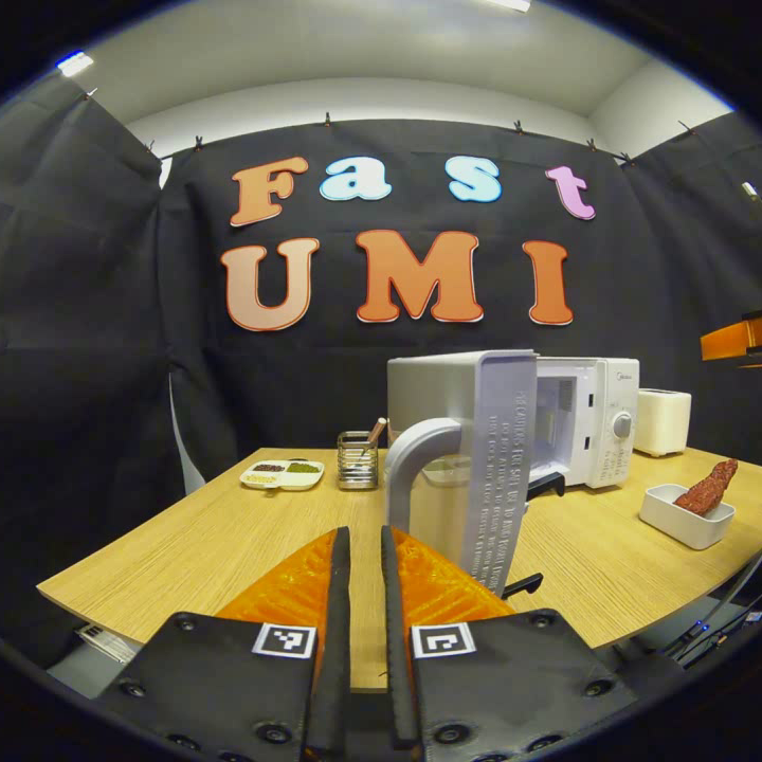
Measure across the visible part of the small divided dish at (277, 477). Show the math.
True span ≈ 16.4 cm
Opposite edges: (241, 475), (322, 475)
Apparent span = 322 - 241 = 81 px
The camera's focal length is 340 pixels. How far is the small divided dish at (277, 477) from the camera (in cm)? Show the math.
Distance = focal length · true span / apparent span = 340 · 16.4 / 81 = 68.8 cm
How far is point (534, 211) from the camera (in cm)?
90.3
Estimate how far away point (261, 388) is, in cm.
103.6
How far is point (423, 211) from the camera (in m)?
0.94
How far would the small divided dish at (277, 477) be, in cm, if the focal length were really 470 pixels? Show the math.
Distance = focal length · true span / apparent span = 470 · 16.4 / 81 = 95.2 cm
